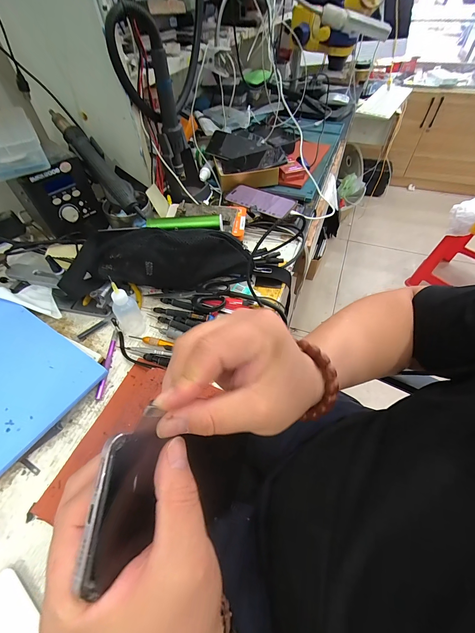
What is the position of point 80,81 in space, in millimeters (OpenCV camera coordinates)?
(-298, -446, 516)

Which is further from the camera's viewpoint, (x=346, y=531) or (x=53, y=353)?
(x=53, y=353)

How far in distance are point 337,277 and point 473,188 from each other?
1517 millimetres

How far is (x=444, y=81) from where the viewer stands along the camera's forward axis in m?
1.754

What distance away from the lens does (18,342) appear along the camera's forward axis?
1.355 ft

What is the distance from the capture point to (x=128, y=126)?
550 millimetres

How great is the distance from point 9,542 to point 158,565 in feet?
0.888

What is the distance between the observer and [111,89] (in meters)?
0.506

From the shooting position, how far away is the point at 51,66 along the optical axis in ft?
1.679

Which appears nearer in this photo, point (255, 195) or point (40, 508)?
point (40, 508)

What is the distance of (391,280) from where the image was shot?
5.390 ft

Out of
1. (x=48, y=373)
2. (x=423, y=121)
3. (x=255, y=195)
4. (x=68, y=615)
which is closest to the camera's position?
(x=68, y=615)

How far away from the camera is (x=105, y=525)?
0.150 metres

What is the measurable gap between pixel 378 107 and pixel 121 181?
144.3 cm

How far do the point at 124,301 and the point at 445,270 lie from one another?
1926 mm

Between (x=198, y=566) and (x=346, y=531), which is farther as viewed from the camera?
(x=346, y=531)

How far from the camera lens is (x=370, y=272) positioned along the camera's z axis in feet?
5.509

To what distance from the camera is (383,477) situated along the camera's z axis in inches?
9.54

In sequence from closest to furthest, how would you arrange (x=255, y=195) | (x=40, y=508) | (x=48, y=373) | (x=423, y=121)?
(x=40, y=508) < (x=48, y=373) < (x=255, y=195) < (x=423, y=121)

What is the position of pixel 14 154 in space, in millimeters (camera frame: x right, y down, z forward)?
(-349, -254, 426)

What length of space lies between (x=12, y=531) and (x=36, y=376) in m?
0.174

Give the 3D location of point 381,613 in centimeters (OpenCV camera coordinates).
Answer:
(10.1, 20.9, 19.2)

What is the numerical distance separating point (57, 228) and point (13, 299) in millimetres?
173
